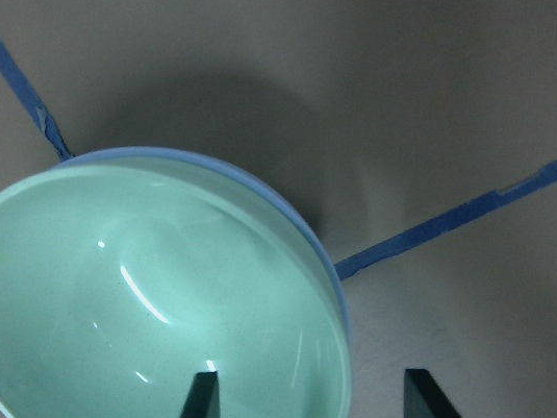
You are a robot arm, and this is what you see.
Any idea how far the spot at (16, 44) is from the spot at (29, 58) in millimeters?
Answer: 9 millimeters
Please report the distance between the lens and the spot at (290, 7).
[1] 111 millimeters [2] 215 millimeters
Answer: 2
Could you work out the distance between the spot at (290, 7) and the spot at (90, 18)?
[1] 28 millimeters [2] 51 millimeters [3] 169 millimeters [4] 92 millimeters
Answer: 4
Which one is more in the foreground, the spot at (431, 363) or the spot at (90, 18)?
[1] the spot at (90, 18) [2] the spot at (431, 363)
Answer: 1
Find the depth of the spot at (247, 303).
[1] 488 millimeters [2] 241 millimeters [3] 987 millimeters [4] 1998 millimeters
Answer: 2
